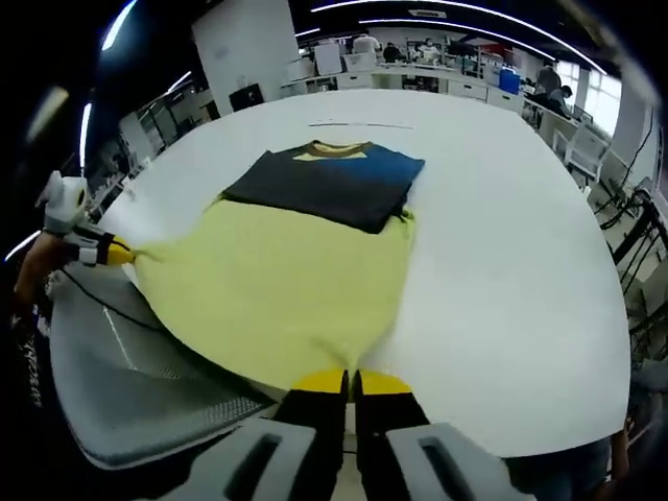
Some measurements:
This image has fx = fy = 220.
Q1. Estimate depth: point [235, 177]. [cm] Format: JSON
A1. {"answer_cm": 40.2}

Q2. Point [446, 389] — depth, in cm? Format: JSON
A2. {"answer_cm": 14.3}

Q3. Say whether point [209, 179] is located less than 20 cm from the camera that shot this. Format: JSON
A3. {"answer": false}

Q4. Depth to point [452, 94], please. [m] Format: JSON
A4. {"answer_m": 1.479}

